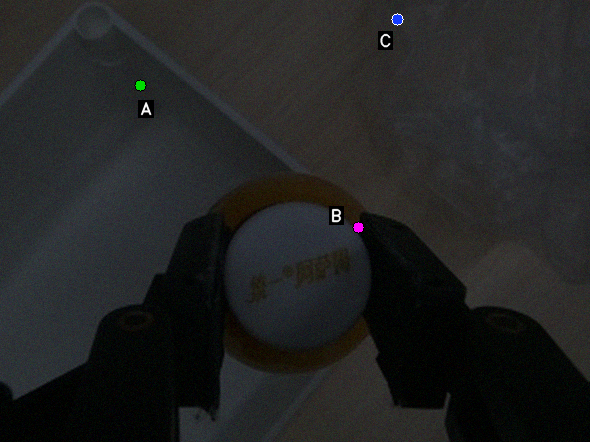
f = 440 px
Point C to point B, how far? 6.7 inches
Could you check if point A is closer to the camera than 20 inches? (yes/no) yes
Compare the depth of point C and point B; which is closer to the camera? point B
